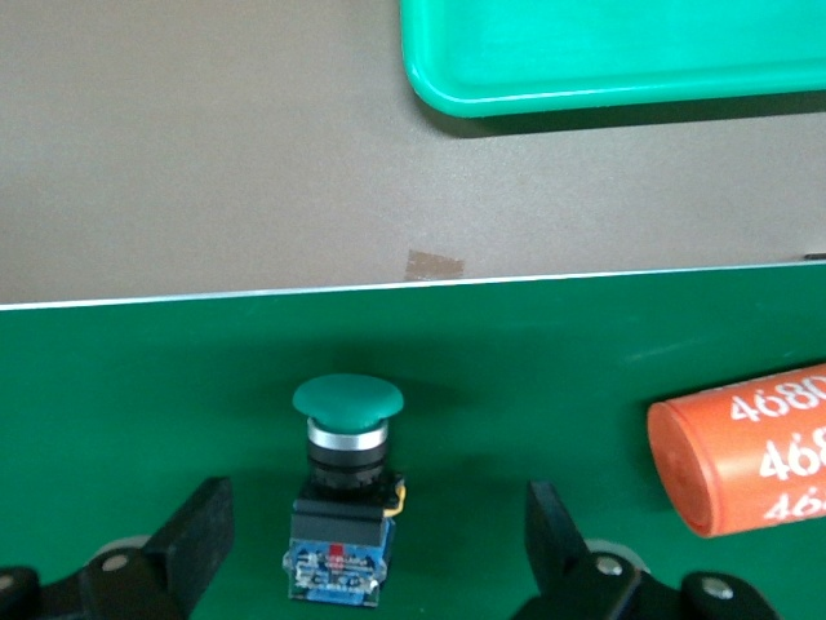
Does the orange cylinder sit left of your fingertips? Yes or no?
no
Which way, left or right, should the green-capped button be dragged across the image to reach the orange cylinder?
right
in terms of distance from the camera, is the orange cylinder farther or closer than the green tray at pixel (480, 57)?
closer
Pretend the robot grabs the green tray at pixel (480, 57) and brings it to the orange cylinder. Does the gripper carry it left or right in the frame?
right
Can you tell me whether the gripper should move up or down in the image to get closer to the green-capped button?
up
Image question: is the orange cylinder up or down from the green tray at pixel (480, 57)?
down
